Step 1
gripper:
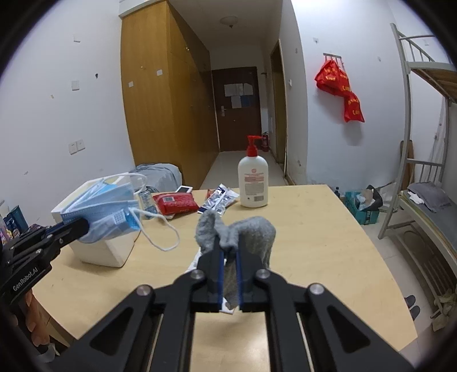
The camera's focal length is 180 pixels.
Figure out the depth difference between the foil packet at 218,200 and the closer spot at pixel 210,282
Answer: 43 centimetres
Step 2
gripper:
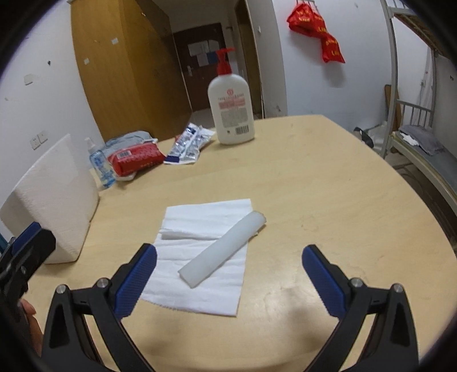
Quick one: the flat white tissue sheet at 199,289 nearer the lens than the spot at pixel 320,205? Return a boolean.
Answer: True
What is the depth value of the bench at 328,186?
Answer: 22 centimetres
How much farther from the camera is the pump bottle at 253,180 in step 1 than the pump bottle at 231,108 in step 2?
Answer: 15 centimetres
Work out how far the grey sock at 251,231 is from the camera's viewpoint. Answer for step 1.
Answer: 12 centimetres
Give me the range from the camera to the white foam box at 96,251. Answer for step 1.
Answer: 29 centimetres
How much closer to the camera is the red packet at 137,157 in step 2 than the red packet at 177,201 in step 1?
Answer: 16 centimetres
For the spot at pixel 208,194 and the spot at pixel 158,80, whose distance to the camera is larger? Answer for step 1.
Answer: The spot at pixel 158,80
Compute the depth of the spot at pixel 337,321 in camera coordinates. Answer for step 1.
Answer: 5 centimetres
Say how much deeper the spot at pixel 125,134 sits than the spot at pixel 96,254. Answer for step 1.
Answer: 129 centimetres
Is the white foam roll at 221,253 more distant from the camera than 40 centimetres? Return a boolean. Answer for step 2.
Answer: False
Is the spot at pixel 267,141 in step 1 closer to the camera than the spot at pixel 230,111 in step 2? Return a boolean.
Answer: False
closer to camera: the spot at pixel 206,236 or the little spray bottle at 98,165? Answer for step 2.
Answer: The spot at pixel 206,236
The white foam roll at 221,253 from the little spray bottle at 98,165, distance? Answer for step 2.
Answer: 34 centimetres
